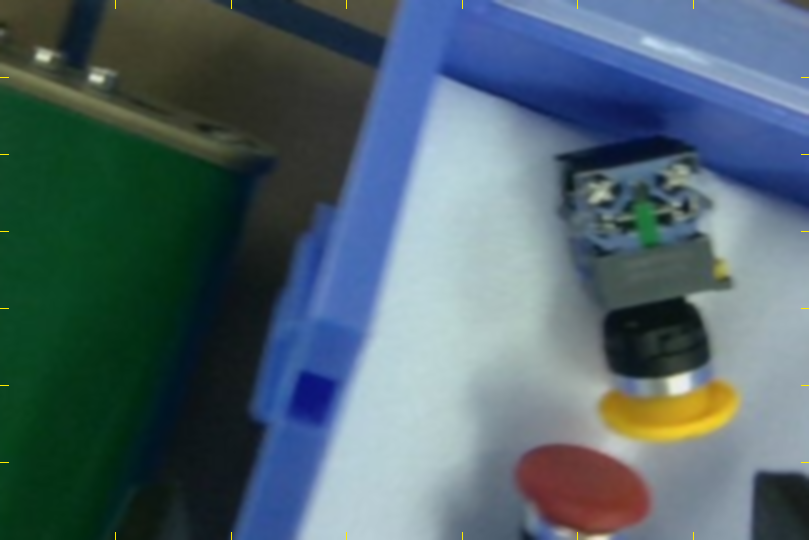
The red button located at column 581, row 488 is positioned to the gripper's right.
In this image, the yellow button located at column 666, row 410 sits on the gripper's right.
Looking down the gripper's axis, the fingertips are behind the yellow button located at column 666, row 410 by 123 mm.
